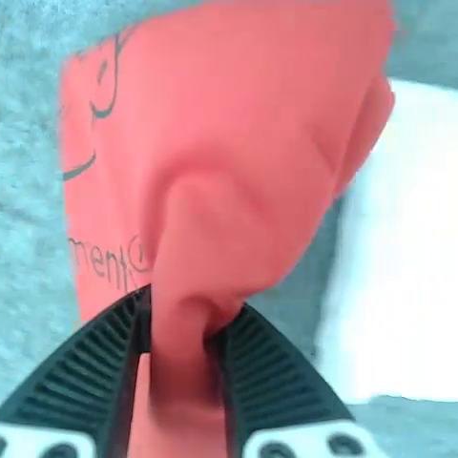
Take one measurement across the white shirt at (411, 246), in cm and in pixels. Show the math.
Actual size ~ 18.0 cm
Edge pixels: (411, 83), (411, 398)
Apparent size = 398 - 83 = 315 px
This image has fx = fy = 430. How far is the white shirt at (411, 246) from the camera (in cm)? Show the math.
Distance from the camera = focal length * actual size / apparent size = 430 * 18.0 / 315 = 24.6 cm
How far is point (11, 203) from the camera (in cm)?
24.0
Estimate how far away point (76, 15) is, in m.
0.22
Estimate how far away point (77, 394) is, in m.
0.09
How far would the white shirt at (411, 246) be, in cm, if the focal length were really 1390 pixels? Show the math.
Distance from the camera = focal length * actual size / apparent size = 1390 * 18.0 / 315 = 79.4 cm
